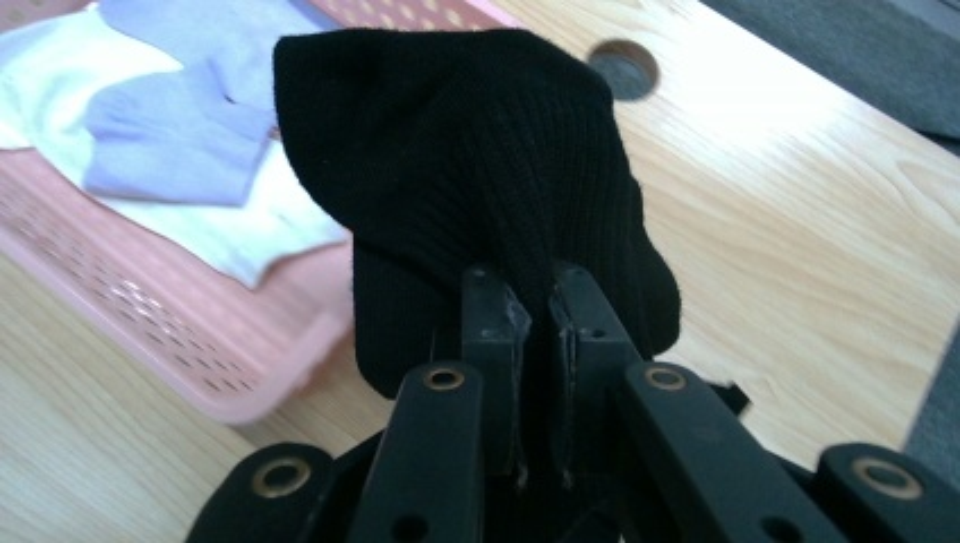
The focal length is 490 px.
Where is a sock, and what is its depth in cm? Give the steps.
Location: (182, 141)
Edge pixels: (86, 127), (267, 137)
Size in the image = sqrt((267 - 86)**2 + (137 - 127)**2) = 181 px
Actual size ~ 10.2 cm
Depth = focal length * actual size / size in the image = 490 * 10.2 / 181 = 27.6 cm
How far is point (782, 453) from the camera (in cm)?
26.2
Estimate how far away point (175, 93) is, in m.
0.290
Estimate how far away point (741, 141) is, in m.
0.312
